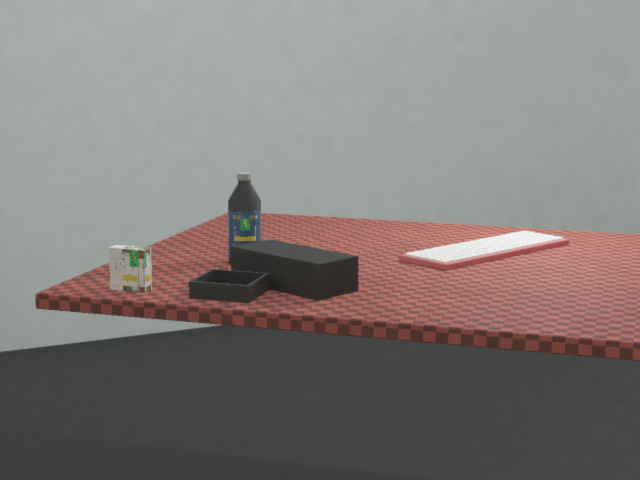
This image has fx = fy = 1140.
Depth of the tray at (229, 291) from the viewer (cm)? 205 cm
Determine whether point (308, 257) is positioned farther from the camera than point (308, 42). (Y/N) N
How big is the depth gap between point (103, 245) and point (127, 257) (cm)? 242 cm
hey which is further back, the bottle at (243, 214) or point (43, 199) point (43, 199)
